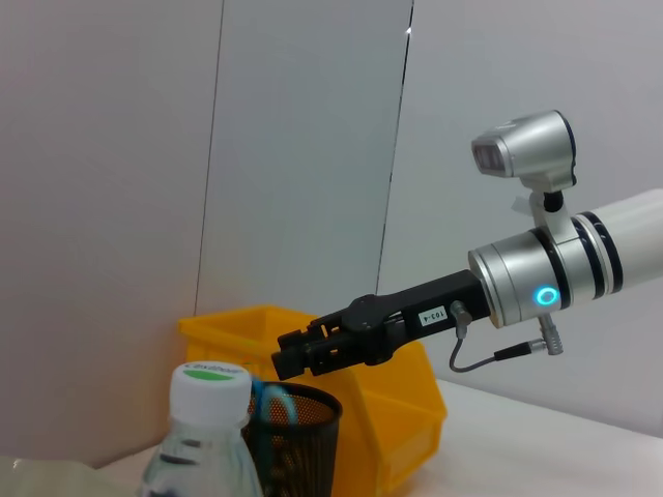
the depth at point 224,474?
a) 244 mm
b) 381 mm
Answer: a
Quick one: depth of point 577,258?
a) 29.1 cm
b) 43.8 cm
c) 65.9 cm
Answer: b
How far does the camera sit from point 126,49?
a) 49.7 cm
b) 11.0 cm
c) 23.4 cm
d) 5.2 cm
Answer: a
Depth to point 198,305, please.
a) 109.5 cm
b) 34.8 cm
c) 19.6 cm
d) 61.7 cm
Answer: d
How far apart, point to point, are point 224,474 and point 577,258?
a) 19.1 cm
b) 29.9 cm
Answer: b
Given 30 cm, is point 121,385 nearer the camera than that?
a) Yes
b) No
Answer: b
